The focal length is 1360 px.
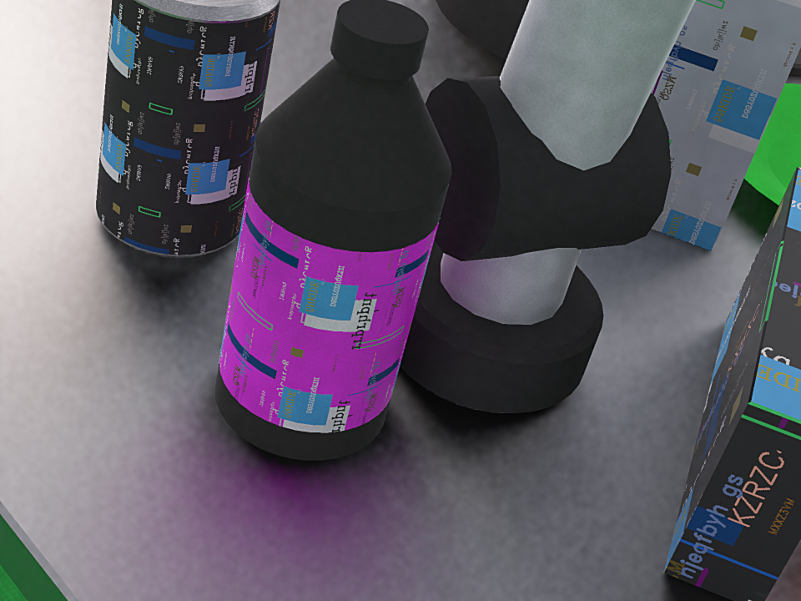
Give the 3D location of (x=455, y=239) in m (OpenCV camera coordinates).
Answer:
(0.021, -0.023, 0.517)

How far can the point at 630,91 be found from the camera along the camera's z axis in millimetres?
474

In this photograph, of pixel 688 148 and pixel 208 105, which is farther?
pixel 688 148

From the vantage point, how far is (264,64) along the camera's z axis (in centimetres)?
54.9

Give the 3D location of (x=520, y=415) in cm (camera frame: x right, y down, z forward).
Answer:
(4.9, 4.7, 55.6)

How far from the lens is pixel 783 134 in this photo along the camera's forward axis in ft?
2.58

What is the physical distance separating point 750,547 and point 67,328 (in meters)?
0.28

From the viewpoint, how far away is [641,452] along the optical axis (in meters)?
0.55

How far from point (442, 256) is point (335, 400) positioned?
0.10 metres

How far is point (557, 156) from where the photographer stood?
0.49 meters

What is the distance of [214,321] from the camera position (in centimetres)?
56.3

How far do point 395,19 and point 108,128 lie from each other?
0.569 ft

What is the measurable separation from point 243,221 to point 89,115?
8.57 inches

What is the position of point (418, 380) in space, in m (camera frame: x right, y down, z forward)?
(0.007, 0.032, 0.552)

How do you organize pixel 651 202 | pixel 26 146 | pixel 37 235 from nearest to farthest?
pixel 651 202, pixel 37 235, pixel 26 146

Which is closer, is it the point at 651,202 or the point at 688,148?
the point at 651,202

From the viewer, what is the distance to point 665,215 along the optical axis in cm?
67.9

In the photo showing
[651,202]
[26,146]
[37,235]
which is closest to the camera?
[651,202]

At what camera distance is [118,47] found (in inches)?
21.12

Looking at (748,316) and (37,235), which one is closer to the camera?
(748,316)

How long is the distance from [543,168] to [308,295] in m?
0.10

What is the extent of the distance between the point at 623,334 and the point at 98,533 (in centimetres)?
26.1

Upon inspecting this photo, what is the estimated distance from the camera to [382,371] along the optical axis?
49.8cm
